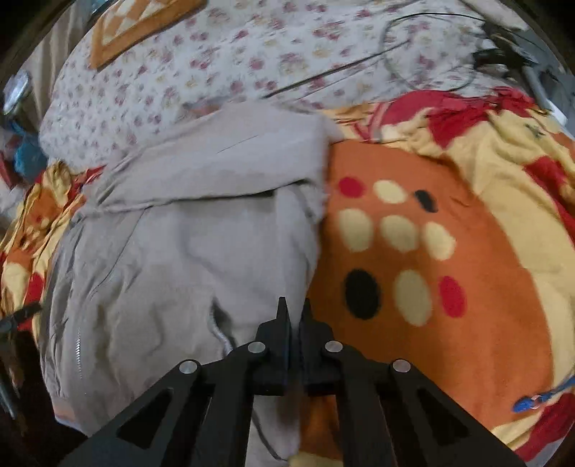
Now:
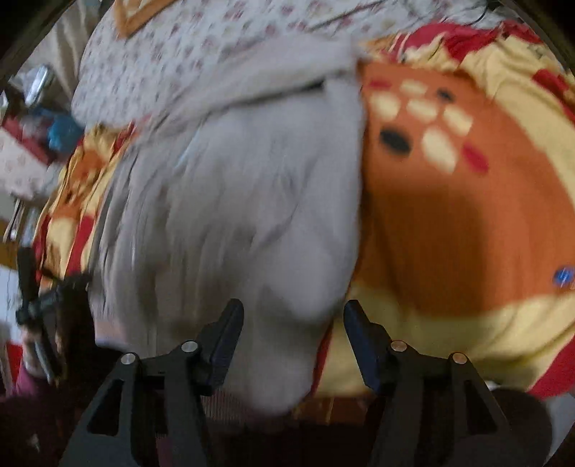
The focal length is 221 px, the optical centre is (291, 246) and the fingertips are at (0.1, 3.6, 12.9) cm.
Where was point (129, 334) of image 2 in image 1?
[83, 425]
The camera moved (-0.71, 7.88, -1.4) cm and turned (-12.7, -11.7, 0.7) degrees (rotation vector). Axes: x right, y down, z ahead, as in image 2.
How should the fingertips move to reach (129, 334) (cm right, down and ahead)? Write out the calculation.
In image 1: (83, 425)
Lens distortion: too large to triangulate
Depth by eye ≈ 18.3 cm
Right of the camera ≈ -18.1 cm
Down from the camera ≈ 9.9 cm
From the fingertips = (right, down, depth) - fingertips = (-18.1, 9.9, 18.3) - (0.1, 3.6, 12.9) = (-18.2, 6.3, 5.4) cm
Between the fingers? no
